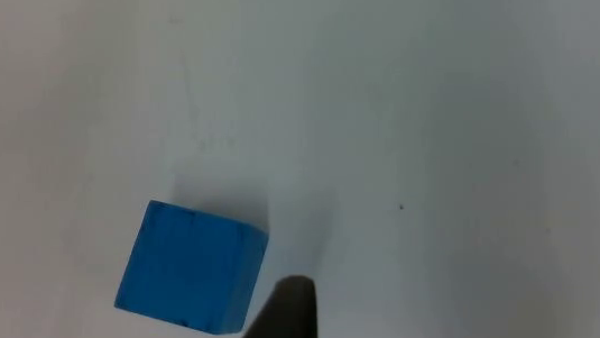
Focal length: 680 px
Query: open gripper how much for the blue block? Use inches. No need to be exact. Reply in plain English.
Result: The real-world width of the blue block is close to 2 inches.
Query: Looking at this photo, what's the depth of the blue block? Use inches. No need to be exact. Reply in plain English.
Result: The camera sees the blue block at a depth of 12 inches.
